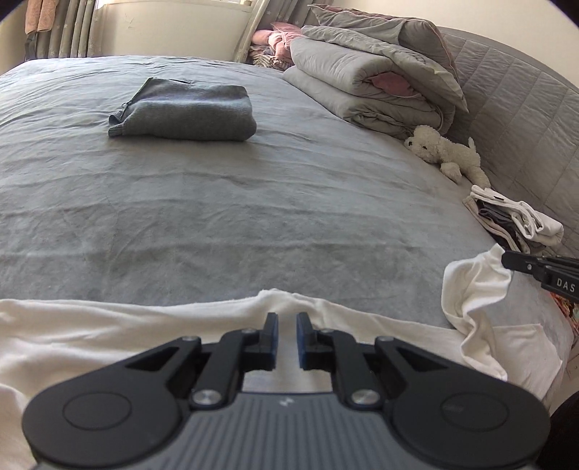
The depth of the grey bed at pixel (253, 224) is 25.7 cm.
Of the two, the surface at (447, 169) and the white garment at pixel (109, 325), the one nearest the camera is the white garment at pixel (109, 325).
The photo places the surface at (100, 238) at a depth of 18.5 cm.
Measured from the camera, the surface at (214, 213) is 25.1 cm away.
Along the viewing axis, the surface at (153, 86) lies beyond the surface at (316, 423) by 30.3 cm.
